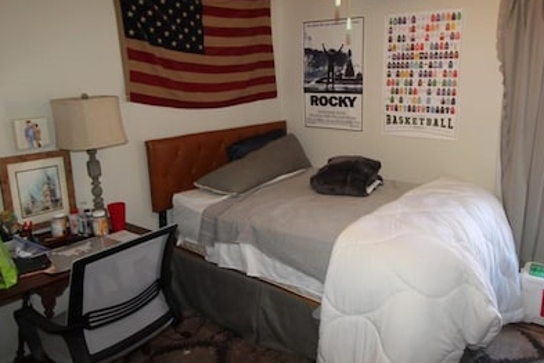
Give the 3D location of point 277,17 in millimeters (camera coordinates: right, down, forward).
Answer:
(67, -1498, 3703)

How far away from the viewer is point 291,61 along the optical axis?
375cm

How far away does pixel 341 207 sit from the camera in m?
2.51

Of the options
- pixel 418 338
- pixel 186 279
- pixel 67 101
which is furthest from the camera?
pixel 186 279

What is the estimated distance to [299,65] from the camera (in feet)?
12.1

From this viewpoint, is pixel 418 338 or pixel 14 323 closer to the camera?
pixel 418 338

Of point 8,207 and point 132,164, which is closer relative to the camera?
point 8,207

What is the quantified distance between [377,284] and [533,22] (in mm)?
1974

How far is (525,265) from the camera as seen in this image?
257 cm

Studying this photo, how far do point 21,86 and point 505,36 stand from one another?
2912 millimetres

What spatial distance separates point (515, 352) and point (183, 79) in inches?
112

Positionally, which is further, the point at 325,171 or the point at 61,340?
the point at 325,171

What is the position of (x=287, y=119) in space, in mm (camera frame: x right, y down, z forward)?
(165, -597, 3929)

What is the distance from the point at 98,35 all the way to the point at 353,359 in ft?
7.74

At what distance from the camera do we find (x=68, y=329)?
5.69 feet

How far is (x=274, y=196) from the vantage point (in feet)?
9.19

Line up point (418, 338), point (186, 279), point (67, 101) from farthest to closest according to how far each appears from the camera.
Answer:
1. point (186, 279)
2. point (67, 101)
3. point (418, 338)

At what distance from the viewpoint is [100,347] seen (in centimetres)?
186

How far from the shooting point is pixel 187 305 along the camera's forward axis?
2971 millimetres

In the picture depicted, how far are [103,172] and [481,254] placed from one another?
2312mm

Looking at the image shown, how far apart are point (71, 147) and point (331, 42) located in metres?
2.17

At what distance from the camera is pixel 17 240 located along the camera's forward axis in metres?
2.32

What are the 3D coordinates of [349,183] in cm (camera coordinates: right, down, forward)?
(54, 1, 275)
